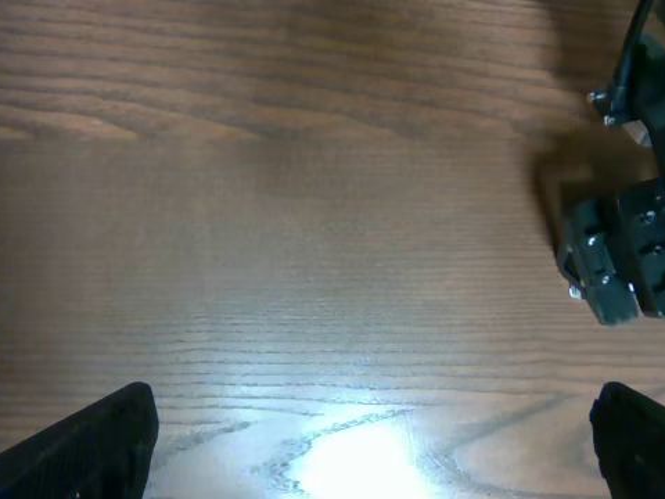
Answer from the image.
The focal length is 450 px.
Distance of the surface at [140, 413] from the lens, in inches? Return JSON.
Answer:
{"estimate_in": 4}
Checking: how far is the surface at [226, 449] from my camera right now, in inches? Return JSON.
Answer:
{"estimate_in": 12}
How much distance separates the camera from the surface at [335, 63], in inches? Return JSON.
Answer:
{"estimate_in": 11}
